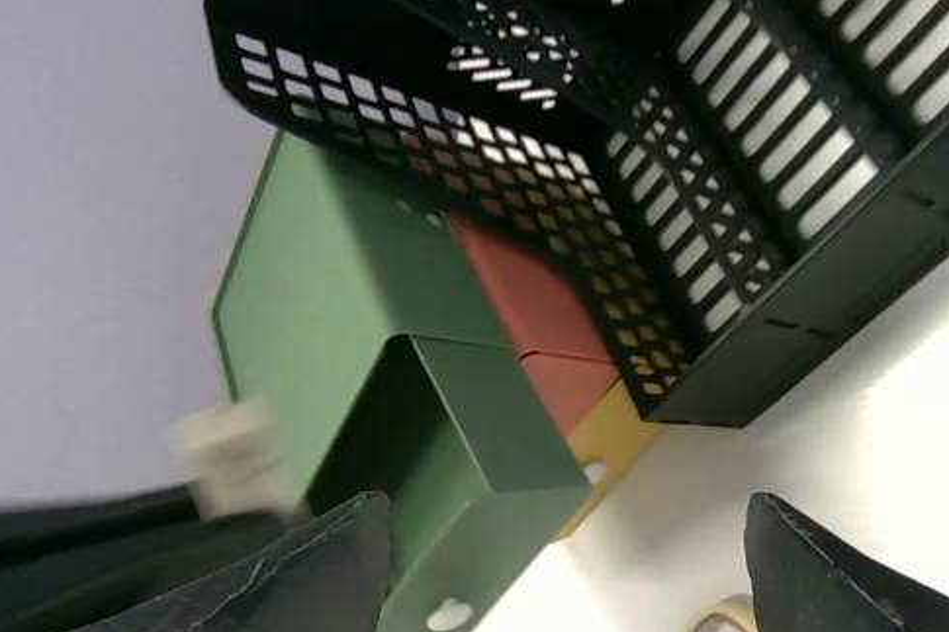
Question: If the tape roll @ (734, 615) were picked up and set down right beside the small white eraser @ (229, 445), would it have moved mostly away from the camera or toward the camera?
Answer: toward the camera

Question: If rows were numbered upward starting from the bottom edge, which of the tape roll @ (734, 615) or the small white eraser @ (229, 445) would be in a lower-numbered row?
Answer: the tape roll

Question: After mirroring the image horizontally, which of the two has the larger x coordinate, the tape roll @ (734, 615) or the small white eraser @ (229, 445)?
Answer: the small white eraser

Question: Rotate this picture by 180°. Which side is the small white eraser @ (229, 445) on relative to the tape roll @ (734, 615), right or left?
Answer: right

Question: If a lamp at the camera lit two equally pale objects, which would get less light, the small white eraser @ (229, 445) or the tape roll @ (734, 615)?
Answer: the tape roll

